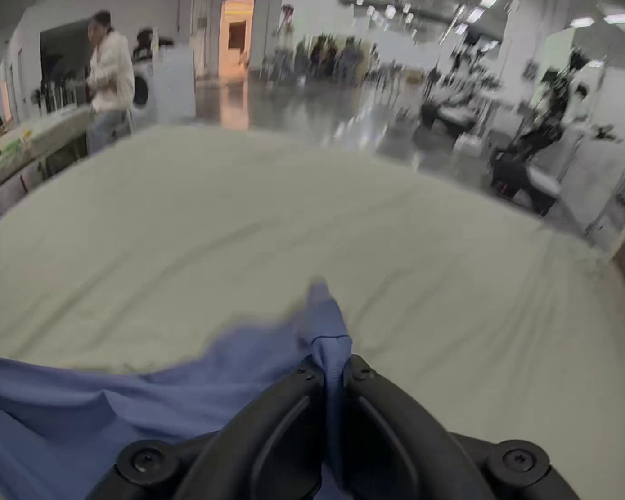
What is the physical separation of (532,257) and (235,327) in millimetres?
625

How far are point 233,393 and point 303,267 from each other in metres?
0.218

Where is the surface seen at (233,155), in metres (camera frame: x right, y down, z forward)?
(-0.222, -0.258, 0.660)

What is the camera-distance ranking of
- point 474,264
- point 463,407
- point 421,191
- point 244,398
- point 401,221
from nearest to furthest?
1. point 244,398
2. point 463,407
3. point 474,264
4. point 401,221
5. point 421,191

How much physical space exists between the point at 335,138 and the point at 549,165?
2.890 metres

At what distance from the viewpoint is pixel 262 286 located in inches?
13.48

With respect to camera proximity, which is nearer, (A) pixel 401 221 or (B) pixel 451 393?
(B) pixel 451 393

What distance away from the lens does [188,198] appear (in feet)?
1.610

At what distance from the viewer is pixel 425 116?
10.069 ft

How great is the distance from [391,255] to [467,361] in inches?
8.17

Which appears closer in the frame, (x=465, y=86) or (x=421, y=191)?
(x=421, y=191)

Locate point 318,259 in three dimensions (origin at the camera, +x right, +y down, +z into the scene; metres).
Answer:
(0.009, 0.014, 0.390)

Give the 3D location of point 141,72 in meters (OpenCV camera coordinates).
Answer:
(-1.642, -1.656, 1.684)

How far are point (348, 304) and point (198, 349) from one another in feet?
0.647

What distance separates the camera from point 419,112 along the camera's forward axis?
134.51 inches

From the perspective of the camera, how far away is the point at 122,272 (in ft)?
1.088

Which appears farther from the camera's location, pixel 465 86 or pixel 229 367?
pixel 465 86

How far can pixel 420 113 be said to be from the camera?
10.328 ft

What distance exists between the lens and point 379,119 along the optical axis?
10.761ft

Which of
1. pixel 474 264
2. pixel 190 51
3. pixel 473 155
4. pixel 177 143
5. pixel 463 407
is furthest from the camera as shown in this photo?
pixel 473 155

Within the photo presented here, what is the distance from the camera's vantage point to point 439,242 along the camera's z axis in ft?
1.476

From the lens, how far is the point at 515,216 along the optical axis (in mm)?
592

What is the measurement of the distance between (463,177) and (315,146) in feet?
6.101
